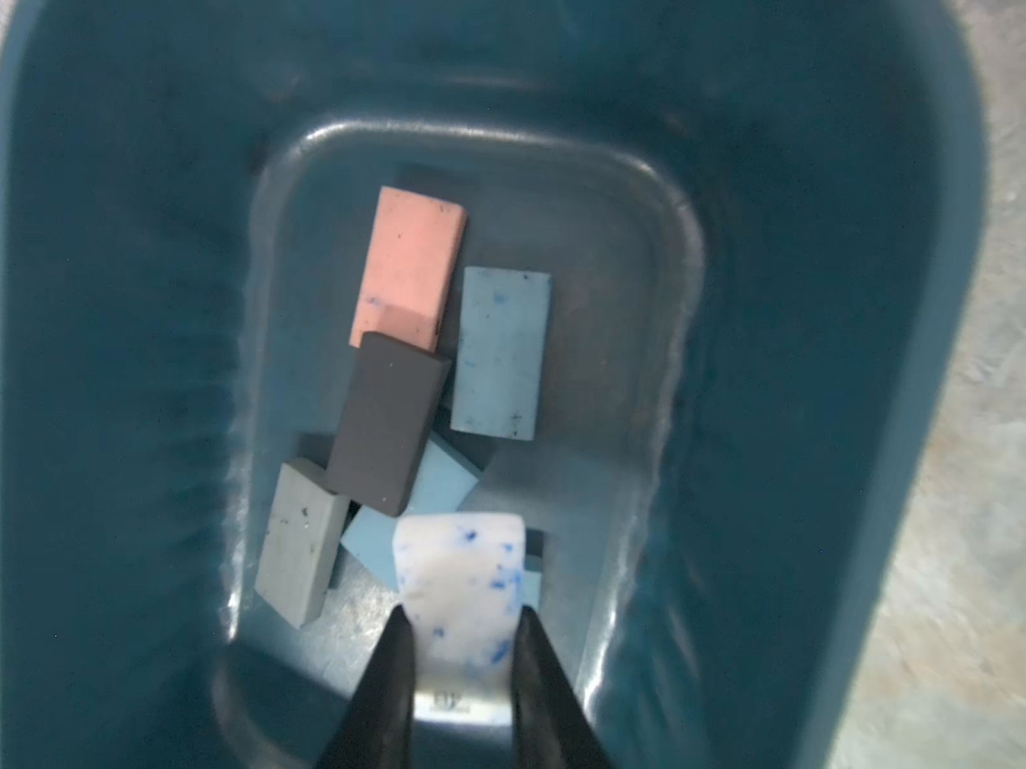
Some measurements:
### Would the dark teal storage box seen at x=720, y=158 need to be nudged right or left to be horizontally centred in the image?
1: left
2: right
1

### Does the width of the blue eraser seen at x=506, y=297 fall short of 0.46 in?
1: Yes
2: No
2

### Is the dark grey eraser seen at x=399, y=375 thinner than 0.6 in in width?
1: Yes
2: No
2

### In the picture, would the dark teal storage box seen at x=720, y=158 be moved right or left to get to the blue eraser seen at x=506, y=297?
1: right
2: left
2

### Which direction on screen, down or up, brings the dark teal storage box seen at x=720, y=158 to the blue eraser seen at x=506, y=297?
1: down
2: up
1

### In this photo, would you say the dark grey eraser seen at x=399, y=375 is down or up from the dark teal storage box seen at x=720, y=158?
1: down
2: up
1

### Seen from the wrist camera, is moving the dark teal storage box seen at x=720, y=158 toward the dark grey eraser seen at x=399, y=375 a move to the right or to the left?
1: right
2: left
2

